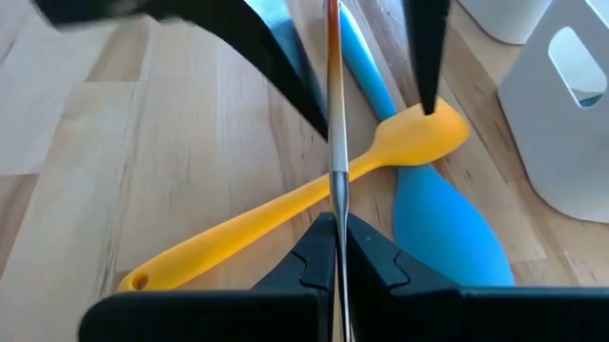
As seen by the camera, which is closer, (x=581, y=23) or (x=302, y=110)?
(x=302, y=110)

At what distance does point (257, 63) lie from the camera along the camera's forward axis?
0.110m

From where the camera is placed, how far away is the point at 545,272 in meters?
0.161

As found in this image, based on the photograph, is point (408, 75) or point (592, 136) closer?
point (592, 136)

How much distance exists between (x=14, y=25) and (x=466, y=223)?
0.325 m

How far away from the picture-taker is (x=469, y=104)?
0.757ft

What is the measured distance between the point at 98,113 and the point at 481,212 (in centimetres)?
23.6

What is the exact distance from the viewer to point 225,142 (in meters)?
0.186

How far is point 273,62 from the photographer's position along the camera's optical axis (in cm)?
10.9

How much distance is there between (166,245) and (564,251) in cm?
21.3

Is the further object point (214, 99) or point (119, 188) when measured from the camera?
point (214, 99)

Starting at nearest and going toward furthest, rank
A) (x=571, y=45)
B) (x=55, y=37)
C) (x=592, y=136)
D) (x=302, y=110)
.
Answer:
(x=302, y=110), (x=592, y=136), (x=571, y=45), (x=55, y=37)

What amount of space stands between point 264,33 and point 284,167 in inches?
3.51

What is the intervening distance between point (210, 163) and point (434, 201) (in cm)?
12.5

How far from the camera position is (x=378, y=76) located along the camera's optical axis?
22.2 centimetres

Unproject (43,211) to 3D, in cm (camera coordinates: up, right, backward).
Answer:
(-1.9, -12.7, -15.1)

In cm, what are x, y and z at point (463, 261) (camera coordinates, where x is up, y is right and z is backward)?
(-4.3, 7.6, -14.5)

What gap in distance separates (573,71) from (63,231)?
0.313 meters

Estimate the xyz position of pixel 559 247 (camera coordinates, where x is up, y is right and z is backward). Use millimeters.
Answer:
(-43, 145, -171)

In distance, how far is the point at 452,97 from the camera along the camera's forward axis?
233mm

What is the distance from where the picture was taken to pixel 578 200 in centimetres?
17.1

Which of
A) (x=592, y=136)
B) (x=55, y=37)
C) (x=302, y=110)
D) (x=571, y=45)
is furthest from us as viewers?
(x=55, y=37)

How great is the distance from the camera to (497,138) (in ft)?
0.702
